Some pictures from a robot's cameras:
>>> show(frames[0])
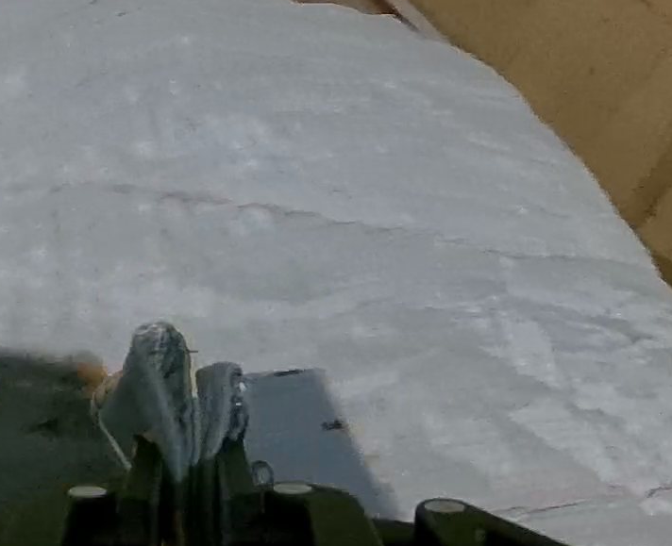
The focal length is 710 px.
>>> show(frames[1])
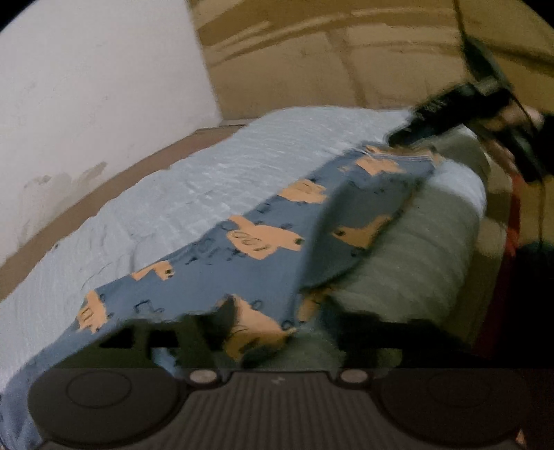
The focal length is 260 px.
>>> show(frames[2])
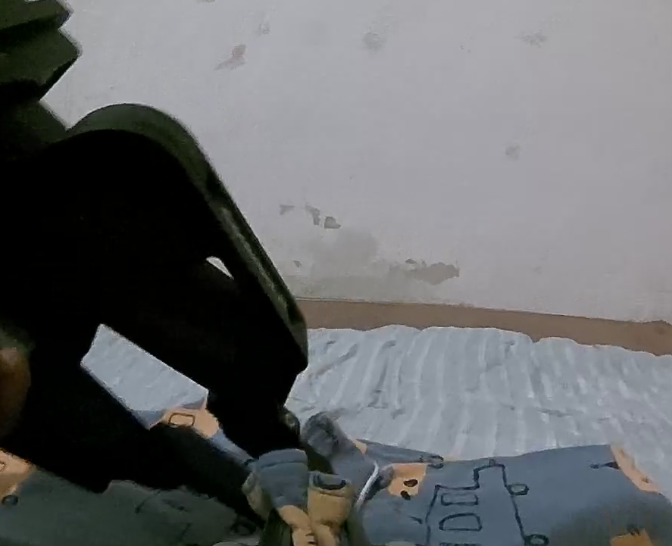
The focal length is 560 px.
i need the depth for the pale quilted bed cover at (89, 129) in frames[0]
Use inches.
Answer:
14.0
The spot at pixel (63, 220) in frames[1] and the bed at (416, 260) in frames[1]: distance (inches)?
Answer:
47.4
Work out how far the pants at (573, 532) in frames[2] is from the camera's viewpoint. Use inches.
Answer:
7.2
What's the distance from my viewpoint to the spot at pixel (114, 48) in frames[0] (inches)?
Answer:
16.5
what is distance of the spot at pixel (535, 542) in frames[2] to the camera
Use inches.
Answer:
7.2
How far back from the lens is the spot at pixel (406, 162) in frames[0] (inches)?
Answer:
20.0
